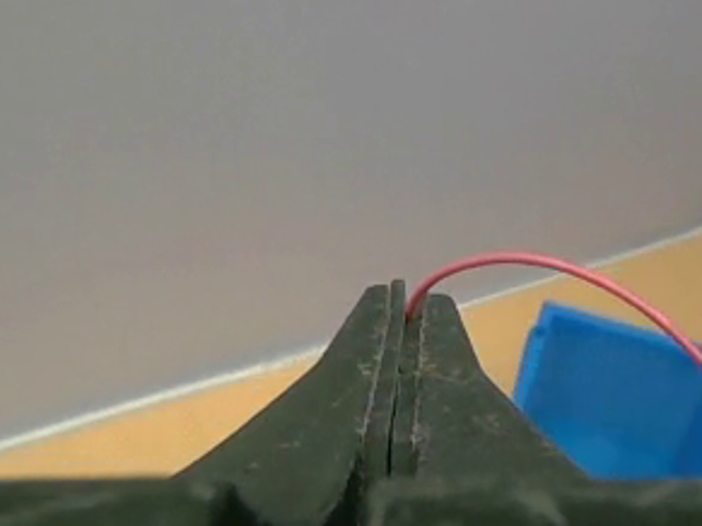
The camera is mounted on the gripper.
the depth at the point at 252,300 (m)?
0.783 m
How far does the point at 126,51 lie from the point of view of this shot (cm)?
59.1 cm
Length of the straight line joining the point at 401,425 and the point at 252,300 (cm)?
69.5 cm
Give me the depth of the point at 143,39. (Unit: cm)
59.0 cm
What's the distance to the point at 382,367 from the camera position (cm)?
10.9 cm
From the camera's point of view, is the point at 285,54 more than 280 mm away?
Yes
